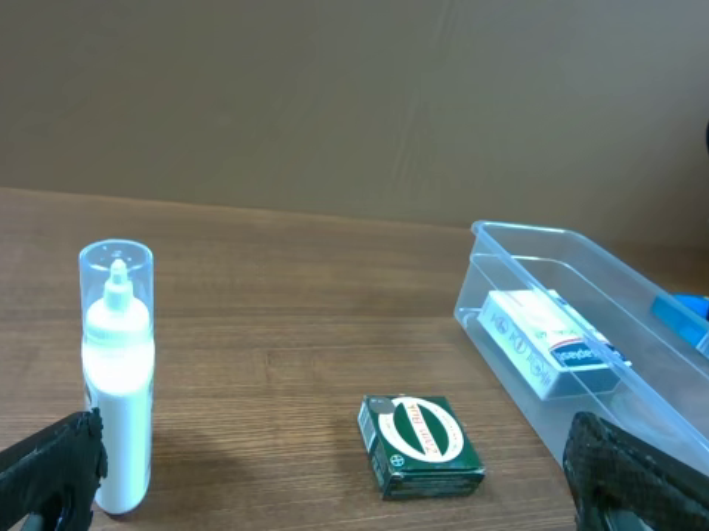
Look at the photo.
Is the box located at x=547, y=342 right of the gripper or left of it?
The box located at x=547, y=342 is positioned to the gripper's right.
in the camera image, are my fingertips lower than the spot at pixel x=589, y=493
No.
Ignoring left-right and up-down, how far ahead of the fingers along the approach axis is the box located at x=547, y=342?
The fingertips would draw level with the box located at x=547, y=342 after a forward move of 22.3 cm.
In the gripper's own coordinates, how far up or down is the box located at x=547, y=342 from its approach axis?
The gripper's vertical error to the box located at x=547, y=342, expressed in its own frame, is 13.4 cm down.
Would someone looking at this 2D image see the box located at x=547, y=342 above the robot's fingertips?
Yes.
